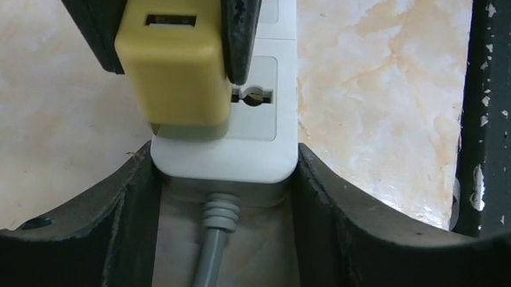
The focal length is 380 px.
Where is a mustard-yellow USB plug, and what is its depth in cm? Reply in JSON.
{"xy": [167, 40], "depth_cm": 8.4}
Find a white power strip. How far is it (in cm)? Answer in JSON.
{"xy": [242, 164], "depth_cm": 11.8}
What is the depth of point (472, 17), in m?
0.187
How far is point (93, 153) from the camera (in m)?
0.156
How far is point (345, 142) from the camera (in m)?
0.155
